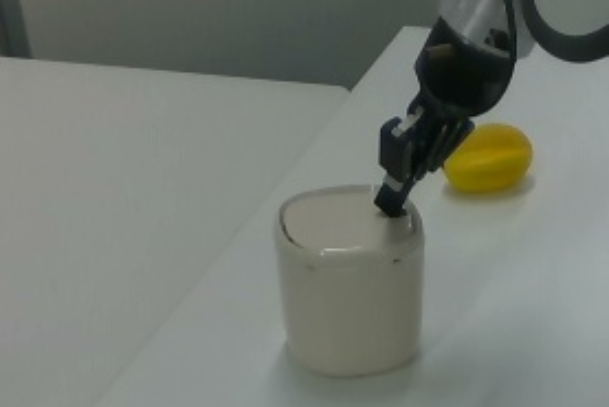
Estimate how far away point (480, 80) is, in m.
1.094
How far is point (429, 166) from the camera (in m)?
1.184
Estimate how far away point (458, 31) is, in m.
1.086
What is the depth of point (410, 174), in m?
1.167
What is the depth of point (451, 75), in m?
1.094
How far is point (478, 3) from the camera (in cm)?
105.5
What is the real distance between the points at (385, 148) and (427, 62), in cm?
7.9
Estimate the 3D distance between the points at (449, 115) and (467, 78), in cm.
5.6
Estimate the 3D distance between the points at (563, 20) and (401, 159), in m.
0.226
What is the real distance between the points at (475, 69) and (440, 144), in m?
0.093
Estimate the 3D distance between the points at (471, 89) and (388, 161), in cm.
10.1
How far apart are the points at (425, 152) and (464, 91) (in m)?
0.072
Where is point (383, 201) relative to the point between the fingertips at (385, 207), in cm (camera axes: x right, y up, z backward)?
-0.3, 0.4, 1.6
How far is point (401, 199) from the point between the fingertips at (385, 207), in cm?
2.4
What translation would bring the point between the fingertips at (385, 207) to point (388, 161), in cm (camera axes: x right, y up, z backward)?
0.0, 3.3, 5.1
